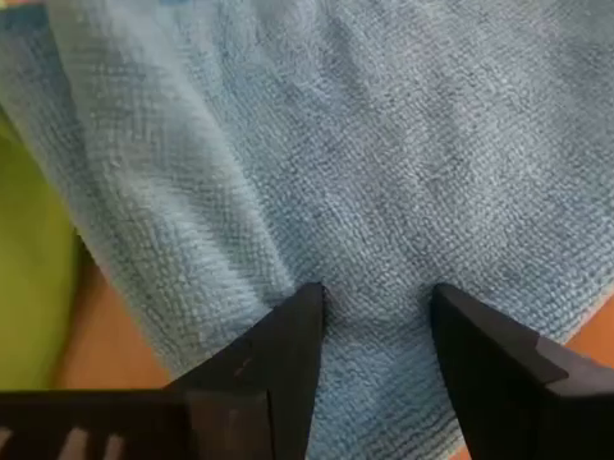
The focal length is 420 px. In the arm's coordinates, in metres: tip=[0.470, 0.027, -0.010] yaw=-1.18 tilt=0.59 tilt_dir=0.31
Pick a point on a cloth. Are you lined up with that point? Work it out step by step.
Cloth: at (0, 261)
Where the gripper would land: (382, 302)
Offset right in the image ≈ -0.098 m
Offset up in the image ≈ 0.009 m
Image right, in the arm's axes = (cos(yaw), sin(yaw)) = (cos(-1.18), sin(-1.18)) = (0.381, -0.925)
Image up, in the arm's axes = (-sin(yaw), cos(yaw)) = (0.925, 0.381)
Move = offset right * image right + offset up * image up = -0.098 * (0.381, -0.925) + 0.009 * (0.925, 0.381) = (-0.029, 0.094) m
Target = tip + move = (0.470, 0.027) + (-0.029, 0.094) = (0.441, 0.121) m
Length of the move = sqrt((-0.029)^2 + 0.094^2) = 0.098 m
Lined up (within 0.02 m)? 0.098 >= 0.02, so no
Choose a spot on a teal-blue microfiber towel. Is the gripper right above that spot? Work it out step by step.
Teal-blue microfiber towel: at (379, 147)
Where the gripper would land: (382, 302)
Offset right in the image ≈ 0.000 m
Offset up in the image ≈ 0.041 m
Image right, in the arm's axes = (cos(yaw), sin(yaw)) = (cos(-1.18), sin(-1.18)) = (0.381, -0.925)
Image up, in the arm's axes = (-sin(yaw), cos(yaw)) = (0.925, 0.381)
Move = offset right * image right + offset up * image up = 0.000 * (0.381, -0.925) + 0.041 * (0.925, 0.381) = (0.038, 0.016) m
Target = tip + move = (0.470, 0.027) + (0.038, 0.016) = (0.508, 0.043) m
Length of the move = sqrt(0.038^2 + 0.016^2) = 0.041 m
Lined up (within 0.02 m)? 0.041 >= 0.02, so no
